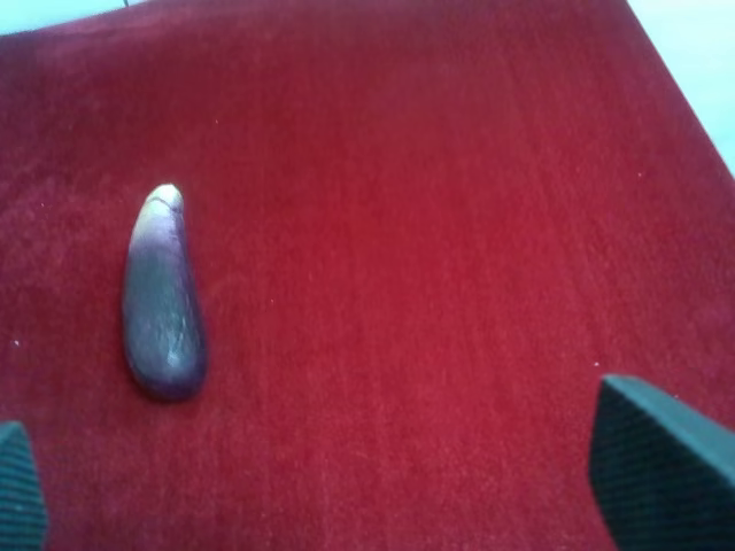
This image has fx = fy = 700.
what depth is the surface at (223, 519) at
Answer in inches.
14.1 in.
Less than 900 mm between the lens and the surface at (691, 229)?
Yes.
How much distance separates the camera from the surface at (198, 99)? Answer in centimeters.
53.6 cm.
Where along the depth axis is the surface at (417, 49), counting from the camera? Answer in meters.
0.561 m.
